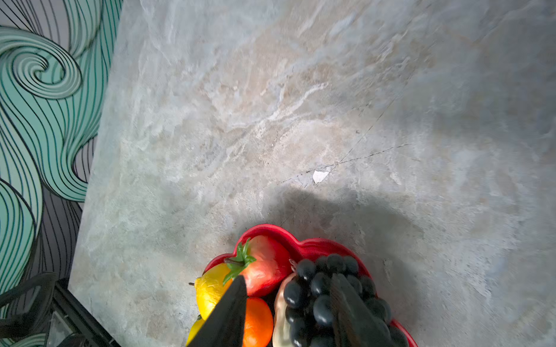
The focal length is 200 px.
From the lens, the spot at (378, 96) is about 23cm away.
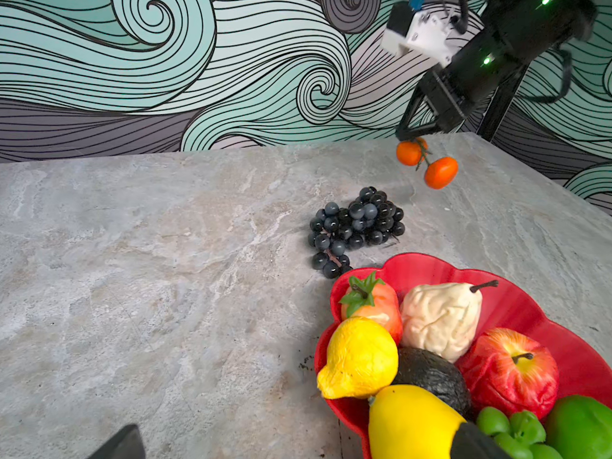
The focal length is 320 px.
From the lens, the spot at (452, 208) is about 54cm away.
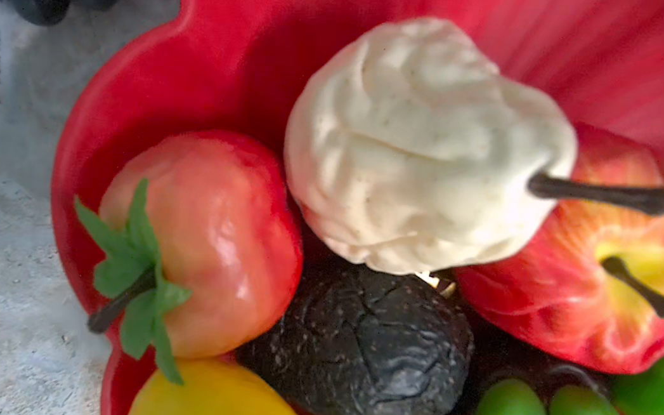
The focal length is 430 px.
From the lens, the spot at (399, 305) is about 13cm away.
